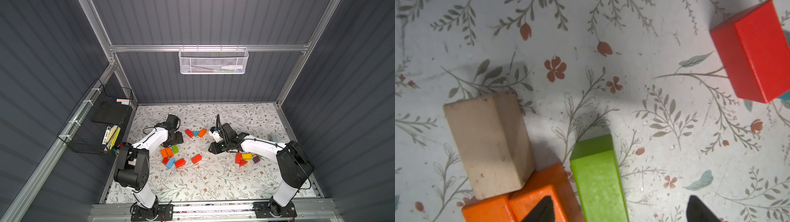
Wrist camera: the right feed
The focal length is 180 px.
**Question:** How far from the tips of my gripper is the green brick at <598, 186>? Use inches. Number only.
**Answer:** 1.1

